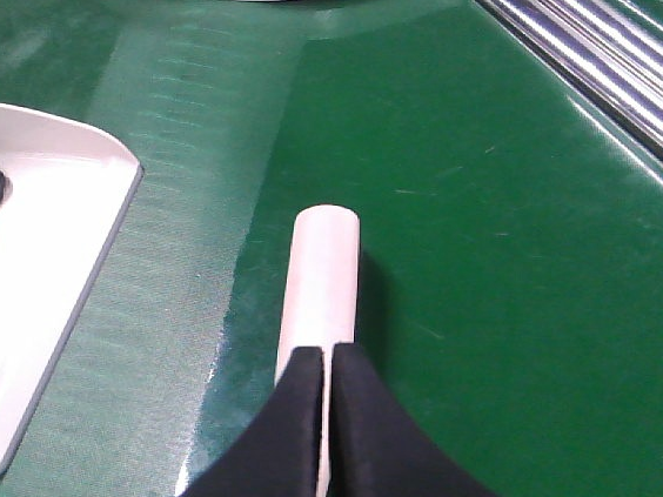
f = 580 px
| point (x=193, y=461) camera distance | 324 millimetres |
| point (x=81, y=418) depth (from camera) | 340 millimetres |
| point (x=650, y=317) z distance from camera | 350 millimetres |
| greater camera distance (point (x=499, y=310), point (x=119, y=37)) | Point (x=119, y=37) |
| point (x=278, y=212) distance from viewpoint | 404 millimetres |
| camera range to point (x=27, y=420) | 341 millimetres |
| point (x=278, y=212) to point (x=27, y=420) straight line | 197 millimetres |
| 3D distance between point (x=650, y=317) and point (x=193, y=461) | 277 millimetres |
